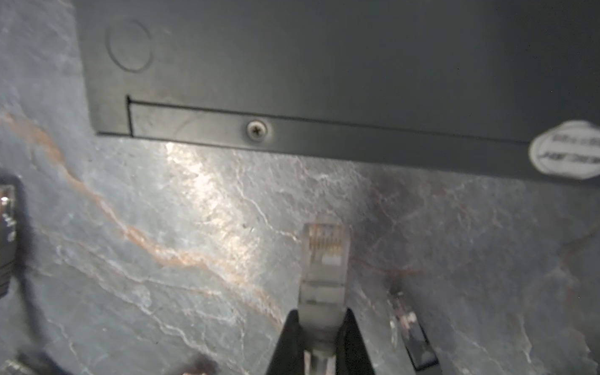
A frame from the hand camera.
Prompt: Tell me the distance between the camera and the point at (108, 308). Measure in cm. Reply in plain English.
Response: Somewhere near 13.0 cm.

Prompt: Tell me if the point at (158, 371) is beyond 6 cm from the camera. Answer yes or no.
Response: yes

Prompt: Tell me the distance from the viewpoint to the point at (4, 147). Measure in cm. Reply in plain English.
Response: The point at (4, 147) sits about 10.8 cm away.

